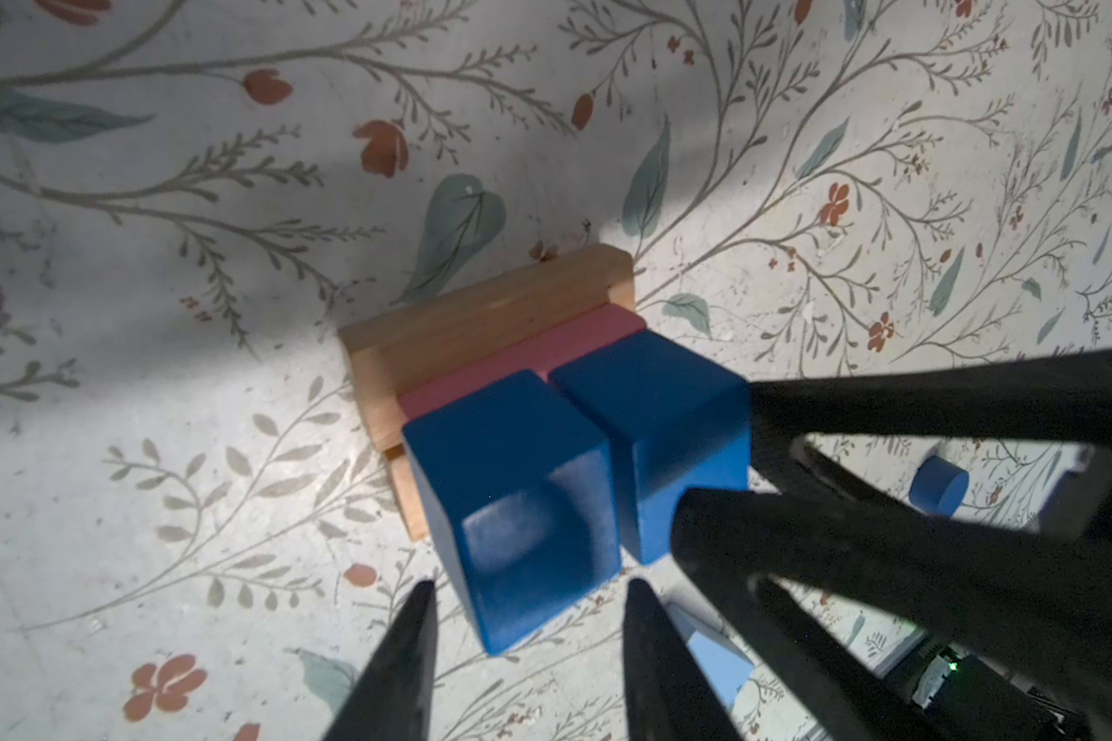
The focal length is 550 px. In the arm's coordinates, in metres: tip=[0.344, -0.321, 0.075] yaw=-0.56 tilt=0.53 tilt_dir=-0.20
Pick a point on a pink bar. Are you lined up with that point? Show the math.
Pink bar: pixel (579, 336)
Going straight down, the gripper lands at: (523, 614)
Error right in the image ≈ 0.033 m
Error up in the image ≈ 0.032 m
Image right, in the arm's axes = (cos(yaw), sin(yaw)) = (cos(-0.56), sin(-0.56)) = (0.847, -0.531)
Image up, in the arm's axes = (-sin(yaw), cos(yaw)) = (0.531, 0.847)
Move = error right × image right + error up × image up = 0.033 × (0.847, -0.531) + 0.032 × (0.531, 0.847) = (0.045, 0.010) m
Target = tip + move = (0.344, -0.321) + (0.045, 0.010) = (0.389, -0.311) m
Distance to move = √(0.045² + 0.010²) = 0.046 m
Lined up (within 0.02 m)? 0.046 ≥ 0.02, so no
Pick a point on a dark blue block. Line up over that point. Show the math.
Dark blue block: pixel (509, 457)
Going straight down, the gripper lands at: (523, 614)
Error right in the image ≈ 0.001 m
Error up in the image ≈ 0.025 m
Image right, in the arm's axes = (cos(yaw), sin(yaw)) = (cos(-0.56), sin(-0.56)) = (0.847, -0.531)
Image up, in the arm's axes = (-sin(yaw), cos(yaw)) = (0.531, 0.847)
Move = error right × image right + error up × image up = 0.001 × (0.847, -0.531) + 0.025 × (0.531, 0.847) = (0.014, 0.021) m
Target = tip + move = (0.344, -0.321) + (0.014, 0.021) = (0.358, -0.300) m
Distance to move = √(0.014² + 0.021²) = 0.025 m
Lined up before the move (within 0.02 m)? 0.025 ≥ 0.02, so no
